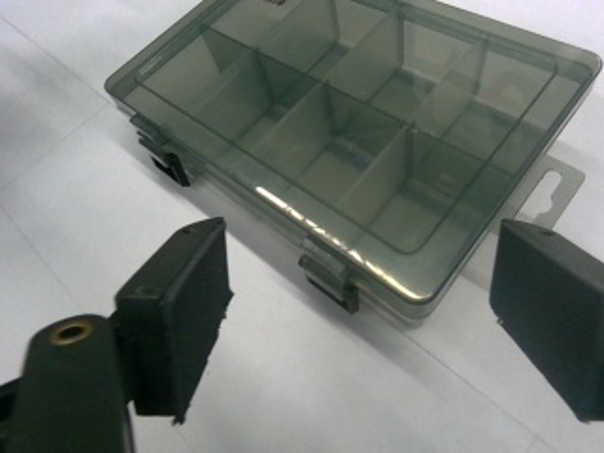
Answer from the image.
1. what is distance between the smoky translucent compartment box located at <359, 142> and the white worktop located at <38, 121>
~224 mm
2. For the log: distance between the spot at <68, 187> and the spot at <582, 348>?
~268 mm
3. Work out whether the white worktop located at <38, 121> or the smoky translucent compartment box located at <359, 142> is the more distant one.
The white worktop
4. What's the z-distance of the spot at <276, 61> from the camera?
~212 mm
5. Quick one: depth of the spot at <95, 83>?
~297 mm
